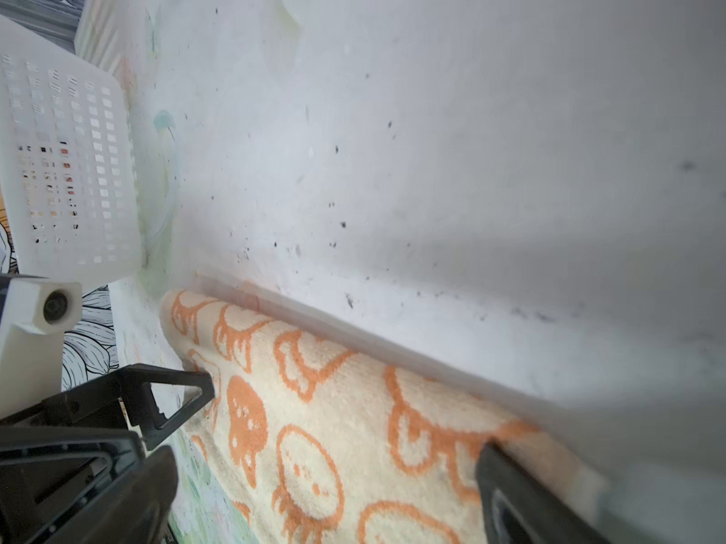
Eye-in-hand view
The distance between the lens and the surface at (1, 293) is 15.5 centimetres.
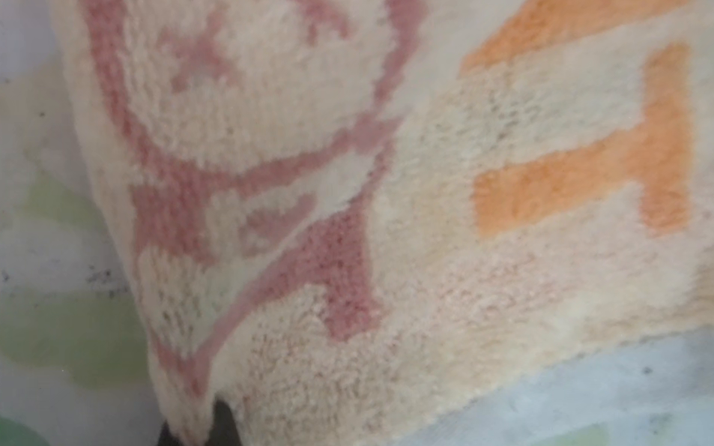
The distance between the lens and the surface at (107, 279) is 8.1 centimetres.
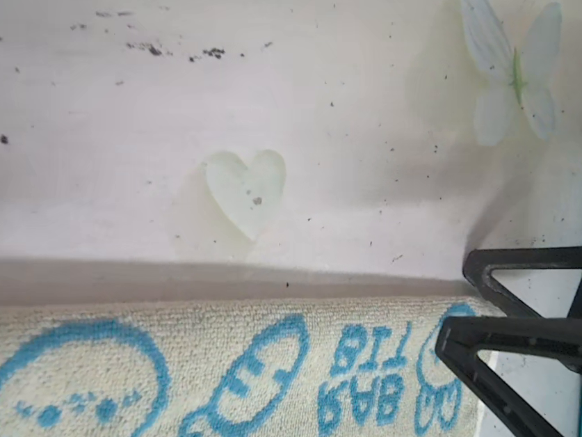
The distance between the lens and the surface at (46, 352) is 15.4 centimetres.
